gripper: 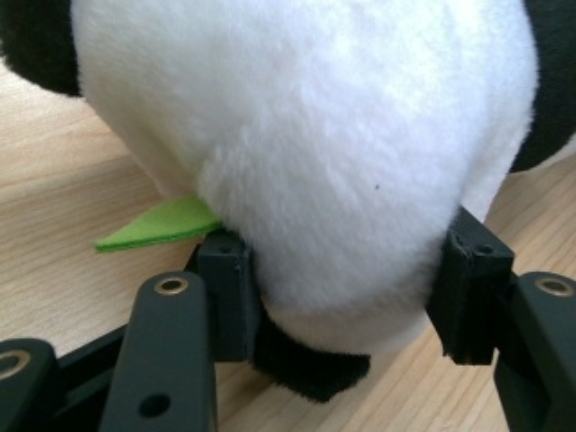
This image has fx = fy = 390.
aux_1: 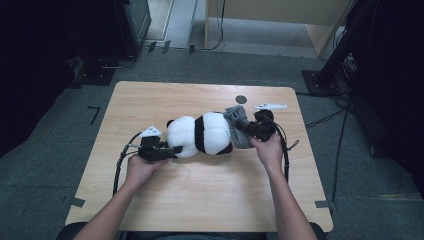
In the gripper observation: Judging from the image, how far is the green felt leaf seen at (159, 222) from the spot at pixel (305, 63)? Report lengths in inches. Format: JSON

{"result_in": 1.8}

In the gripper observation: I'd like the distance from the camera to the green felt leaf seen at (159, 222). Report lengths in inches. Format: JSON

{"result_in": 3.3}

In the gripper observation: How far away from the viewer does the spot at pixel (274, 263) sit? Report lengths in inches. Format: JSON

{"result_in": 3.1}

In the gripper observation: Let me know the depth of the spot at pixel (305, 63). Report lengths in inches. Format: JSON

{"result_in": 3.1}

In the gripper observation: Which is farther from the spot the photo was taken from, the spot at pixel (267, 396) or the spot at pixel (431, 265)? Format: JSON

{"result": "spot at pixel (267, 396)"}

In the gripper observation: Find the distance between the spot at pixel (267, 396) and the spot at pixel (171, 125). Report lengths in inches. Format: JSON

{"result_in": 3.4}

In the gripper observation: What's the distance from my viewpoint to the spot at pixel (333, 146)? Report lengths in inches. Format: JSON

{"result_in": 3.0}

